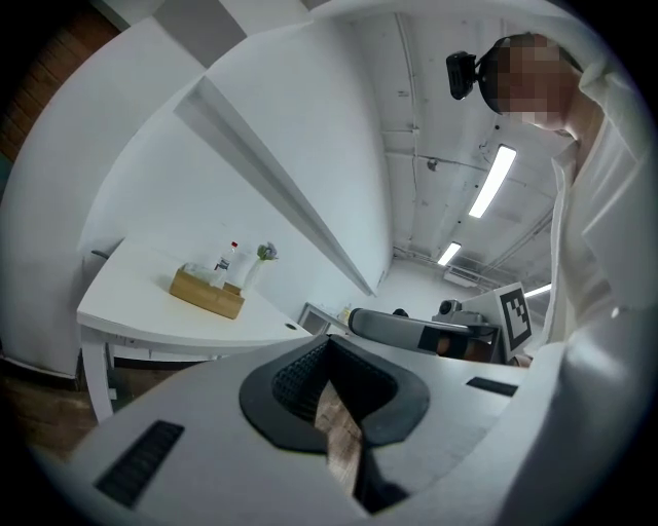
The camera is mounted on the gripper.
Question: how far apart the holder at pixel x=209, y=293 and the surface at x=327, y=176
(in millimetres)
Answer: 1125 mm

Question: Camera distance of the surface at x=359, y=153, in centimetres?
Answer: 140.6 cm

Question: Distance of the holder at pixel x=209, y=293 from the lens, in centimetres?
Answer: 40.2 cm

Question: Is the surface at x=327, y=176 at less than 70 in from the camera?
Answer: Yes

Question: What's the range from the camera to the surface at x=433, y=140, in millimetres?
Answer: 1527 mm

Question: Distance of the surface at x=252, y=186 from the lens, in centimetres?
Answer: 83.8 cm

